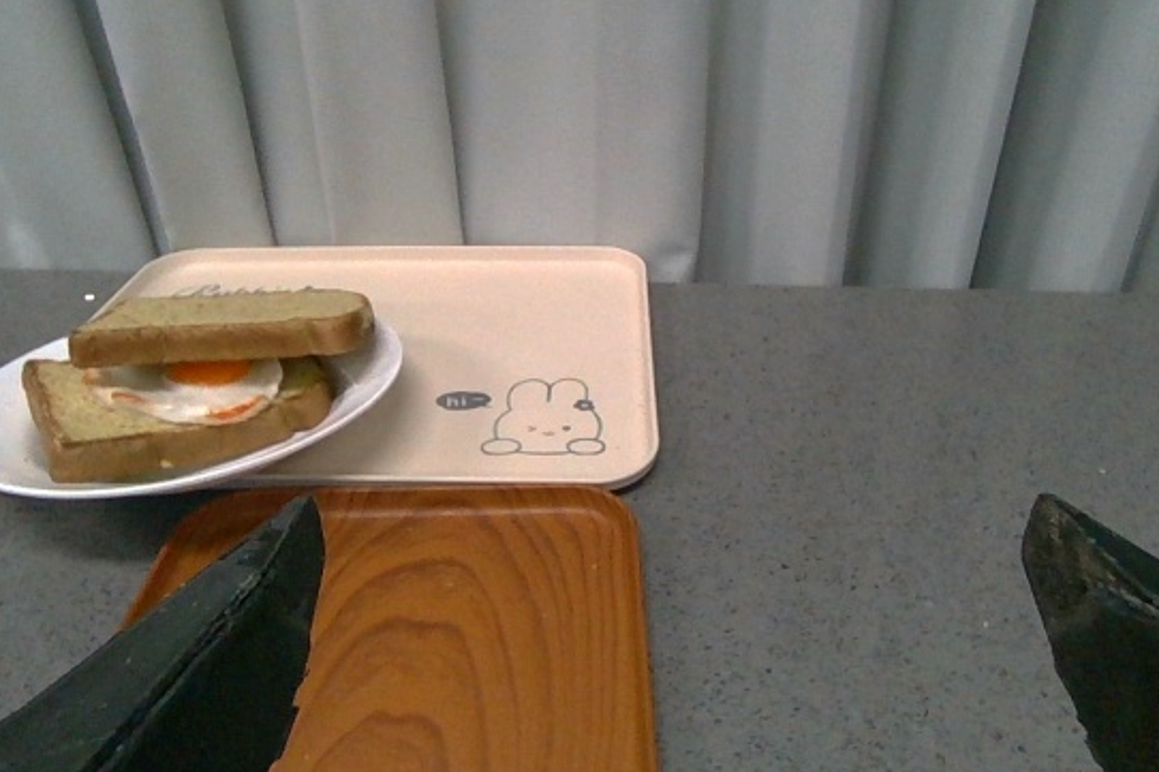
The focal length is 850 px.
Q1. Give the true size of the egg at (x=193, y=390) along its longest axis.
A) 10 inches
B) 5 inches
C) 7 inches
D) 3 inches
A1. D)

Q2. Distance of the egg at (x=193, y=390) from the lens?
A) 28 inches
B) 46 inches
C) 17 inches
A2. C)

